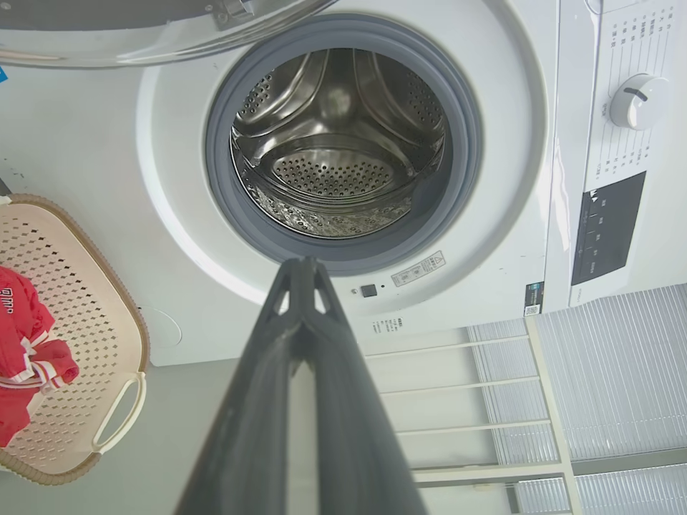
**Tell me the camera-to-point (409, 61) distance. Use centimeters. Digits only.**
37.8

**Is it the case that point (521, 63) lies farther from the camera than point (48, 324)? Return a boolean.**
false

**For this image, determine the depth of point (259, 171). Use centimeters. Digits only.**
49.3

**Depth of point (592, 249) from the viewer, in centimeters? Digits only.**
51.3

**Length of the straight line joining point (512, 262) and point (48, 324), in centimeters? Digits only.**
67.3

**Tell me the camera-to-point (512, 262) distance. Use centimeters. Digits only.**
50.2

